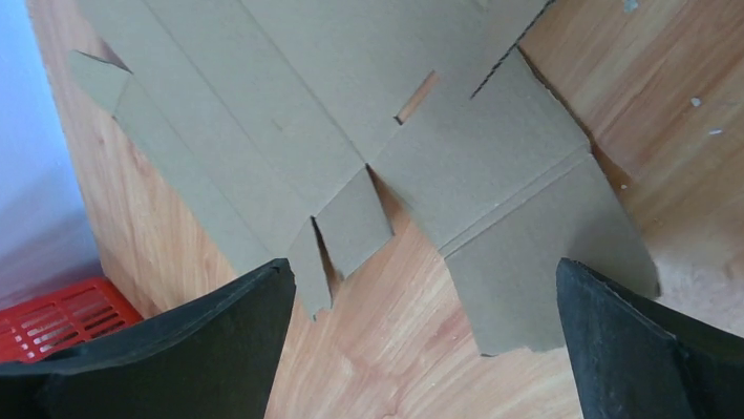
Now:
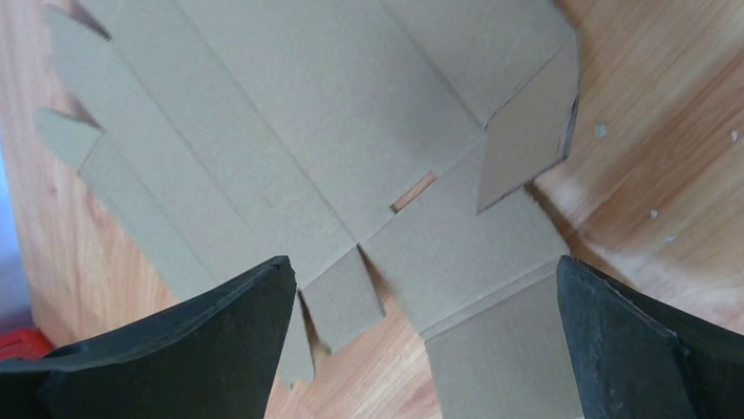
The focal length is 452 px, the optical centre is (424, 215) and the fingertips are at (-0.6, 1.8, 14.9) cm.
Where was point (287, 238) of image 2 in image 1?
[298, 164]
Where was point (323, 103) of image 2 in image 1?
[320, 7]
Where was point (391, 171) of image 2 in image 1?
[393, 77]
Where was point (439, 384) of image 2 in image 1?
[464, 300]
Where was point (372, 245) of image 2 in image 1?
[380, 162]
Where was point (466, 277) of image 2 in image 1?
[480, 185]
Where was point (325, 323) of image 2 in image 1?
[337, 249]
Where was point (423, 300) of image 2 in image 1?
[438, 215]
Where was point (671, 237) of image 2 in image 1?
[716, 131]
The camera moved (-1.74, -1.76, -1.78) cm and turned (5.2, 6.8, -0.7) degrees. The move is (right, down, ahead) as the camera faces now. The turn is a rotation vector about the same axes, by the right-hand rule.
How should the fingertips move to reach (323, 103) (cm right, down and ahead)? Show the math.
Match in image 1: (320, 7)
Lens distortion: small
With the camera's turn undone = (320, 7) rotated by (-5.2, -6.8, 0.7) degrees = (269, 47)
Disparity in y = 47 - 103 = -56 px
Pixels from centre = 47 - 215 = -168 px
Depth = (focal length · move down - pixels from centre · move ahead) / disparity = (452 · (-1.76) - (-168) · (-1.78)) / (-56) = (-795.52 - 299.04) / (-56) = -1094.56 / (-56) = 19.5 cm
Right of the camera = (x - centre x) · depth / focal length = (323 - 424) · 19.5 / 452 = -4.4 cm
Down from the camera = (y - centre y) · depth / focal length = (103 - 215) · 19.5 / 452 = -4.8 cm
Offset = (right, down, depth) - fingertips = (-4.4, -4.8, 19.5) - (-0.6, 1.8, 14.9) = (-3.8, -6.6, 4.6) cm
Between the fingers? no
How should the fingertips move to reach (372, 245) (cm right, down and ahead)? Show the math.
Match in image 1: (380, 162)
Lens distortion: small
With the camera's turn undone = (380, 162) rotated by (-5.2, -6.8, 0.7) degrees = (326, 202)
Disparity in x = 326 - 372 = -46 px
Pixels from centre = 326 - 424 = -98 px
Depth = (focal length · move right - pixels from centre · move ahead) / disparity = (452 · (-1.74) - (-98) · (-1.78)) / (-46) = (-786.48 - 174.44) / (-46) = -960.92 / (-46) = 20.9 cm
Right of the camera = (x - centre x) · depth / focal length = (372 - 424) · 20.9 / 452 = -2.4 cm
Down from the camera = (y - centre y) · depth / focal length = (245 - 215) · 20.9 / 452 = 1.4 cm
Offset = (right, down, depth) - fingertips = (-2.4, 1.4, 20.9) - (-0.6, 1.8, 14.9) = (-1.8, -0.4, 6.0) cm
Between the fingers? no
